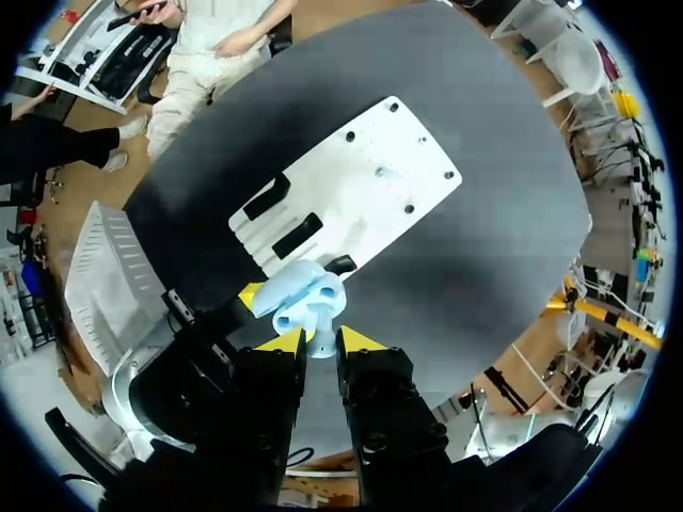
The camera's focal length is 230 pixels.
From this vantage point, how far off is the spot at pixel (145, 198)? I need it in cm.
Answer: about 29.5cm
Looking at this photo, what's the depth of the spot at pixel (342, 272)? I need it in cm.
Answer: about 26.8cm
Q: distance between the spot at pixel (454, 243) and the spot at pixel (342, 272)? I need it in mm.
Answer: about 168mm
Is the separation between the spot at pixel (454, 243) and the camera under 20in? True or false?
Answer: true
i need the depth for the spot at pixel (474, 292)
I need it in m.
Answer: about 0.295m
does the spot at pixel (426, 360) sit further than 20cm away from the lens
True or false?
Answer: true
